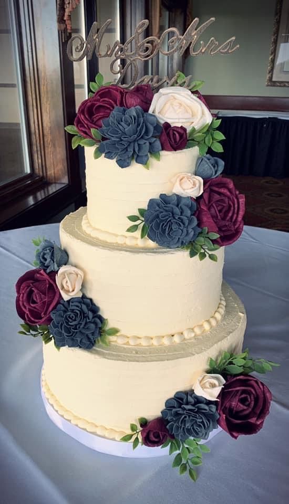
> Longest visible extent of the middle cake tier near (143,282) (cm)?
approx. 23.7 cm
> Please, the length of the bottom cake tier near (133,374) (cm)?
approx. 29.4 cm
> how long is the leaf sprig near (239,364)
(Unit: cm)
approx. 10.0 cm
> Quick question, how long is the flower cluster on top tier near (144,122) (cm)?
approx. 20.9 cm
> I'm wondering how far the bottom cake tier near (133,374) is from the flower cluster on top tier near (144,122). (Unit: cm)
approx. 34.3 cm
